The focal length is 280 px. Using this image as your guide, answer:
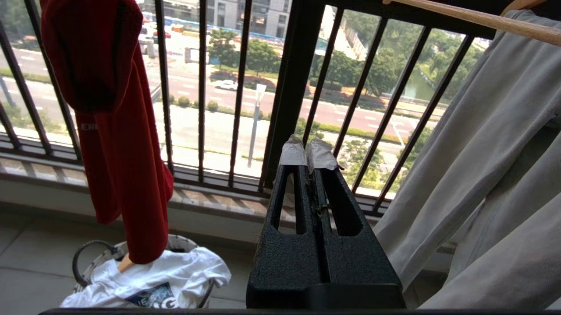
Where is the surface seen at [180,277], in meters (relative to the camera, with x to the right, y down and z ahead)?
(-0.283, 0.336, 0.800)

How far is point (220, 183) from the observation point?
4.031ft

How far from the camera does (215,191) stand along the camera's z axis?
1215mm

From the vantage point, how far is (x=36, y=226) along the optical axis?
1.286 metres

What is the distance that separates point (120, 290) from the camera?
82.6 cm

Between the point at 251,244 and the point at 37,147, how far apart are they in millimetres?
1030

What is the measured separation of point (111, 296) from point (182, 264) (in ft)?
0.715

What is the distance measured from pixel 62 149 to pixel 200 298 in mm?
965

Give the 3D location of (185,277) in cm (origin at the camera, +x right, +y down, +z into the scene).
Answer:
(-27.0, 33.7, 80.1)

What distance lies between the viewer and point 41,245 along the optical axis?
4.014ft

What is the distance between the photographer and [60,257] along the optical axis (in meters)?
1.199

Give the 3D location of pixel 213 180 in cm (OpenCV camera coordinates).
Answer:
(-28.9, 9.5, 122.7)

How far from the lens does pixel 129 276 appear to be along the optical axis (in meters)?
0.865

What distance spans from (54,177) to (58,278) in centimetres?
41.2

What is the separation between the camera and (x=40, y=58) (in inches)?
38.50

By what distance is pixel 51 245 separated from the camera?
4.033ft
